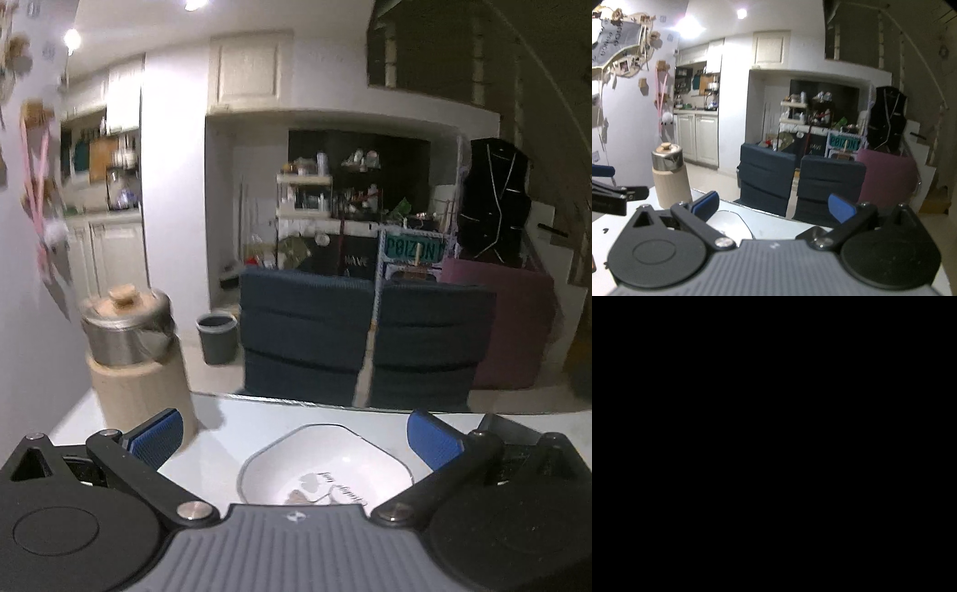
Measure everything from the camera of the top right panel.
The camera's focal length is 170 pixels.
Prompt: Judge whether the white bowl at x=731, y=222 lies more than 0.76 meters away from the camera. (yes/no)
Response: no

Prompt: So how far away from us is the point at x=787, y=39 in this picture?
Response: 1.59 meters

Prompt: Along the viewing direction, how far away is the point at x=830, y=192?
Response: 0.92 meters

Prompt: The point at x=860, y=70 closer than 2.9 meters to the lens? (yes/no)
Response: yes

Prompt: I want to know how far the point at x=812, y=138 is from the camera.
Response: 1.94 meters

